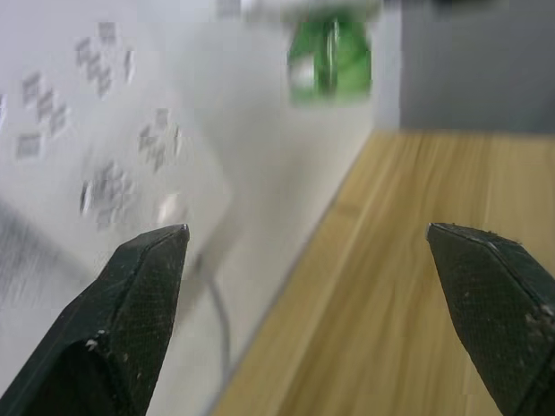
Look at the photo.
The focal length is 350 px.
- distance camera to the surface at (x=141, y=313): 6.9 centimetres
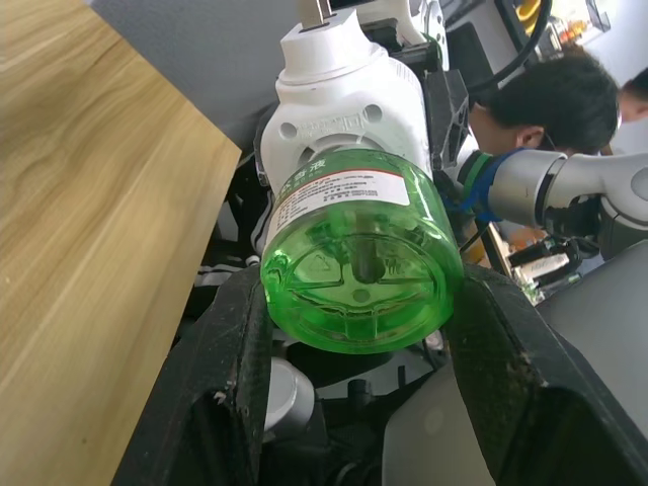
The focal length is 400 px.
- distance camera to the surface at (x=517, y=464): 6.4 centimetres
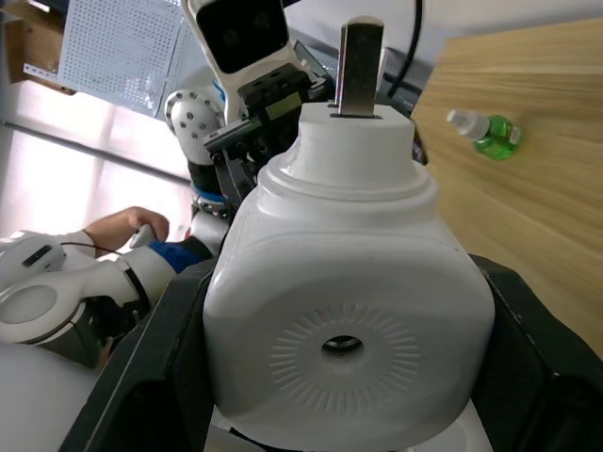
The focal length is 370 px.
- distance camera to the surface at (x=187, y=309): 7.0 centimetres
